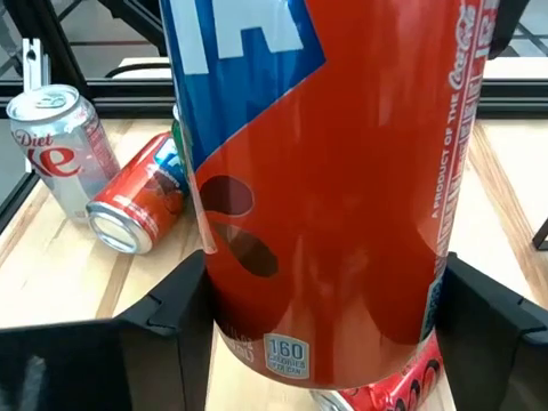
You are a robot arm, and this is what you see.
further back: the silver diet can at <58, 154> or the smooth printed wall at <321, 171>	The silver diet can.
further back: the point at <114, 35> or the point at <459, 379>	The point at <114, 35>.
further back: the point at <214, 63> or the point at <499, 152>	The point at <499, 152>.
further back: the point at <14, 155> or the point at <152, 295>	The point at <14, 155>.
